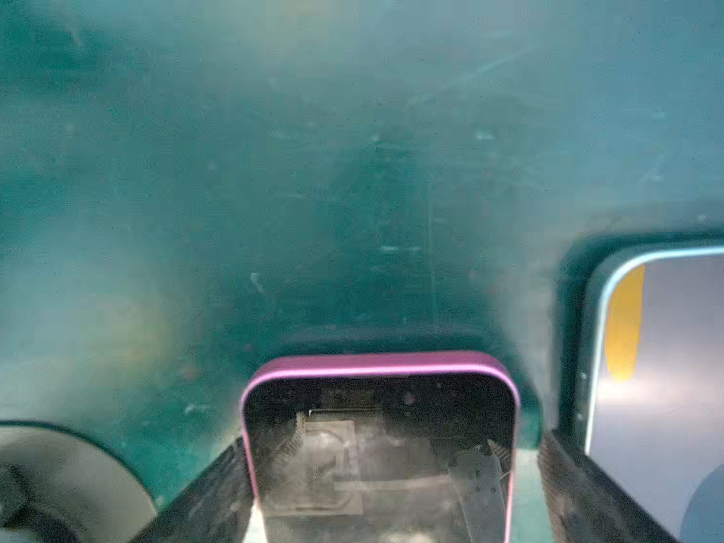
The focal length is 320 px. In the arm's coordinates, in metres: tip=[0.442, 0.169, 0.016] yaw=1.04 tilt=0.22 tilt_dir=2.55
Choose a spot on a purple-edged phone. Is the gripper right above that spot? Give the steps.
Purple-edged phone: at (381, 450)
Going straight down, the gripper lands at: (388, 451)
Error right in the picture ≈ -0.002 m
Error up in the picture ≈ 0.008 m
Picture right, in the arm's axes = (cos(yaw), sin(yaw)) = (cos(1.04), sin(1.04)) = (0.506, 0.862)
Picture up, in the arm's axes = (-sin(yaw), cos(yaw)) = (-0.862, 0.506)
Move = error right × picture right + error up × picture up = -0.002 × (0.506, 0.862) + 0.008 × (-0.862, 0.506) = (-0.008, 0.002) m
New position = tip + move = (0.442, 0.169) + (-0.008, 0.002) = (0.434, 0.171) m
Distance to move = √((-0.008)² + 0.002²) = 0.008 m
Lined up (within 0.02 m)? 0.008 < 0.02, so yes
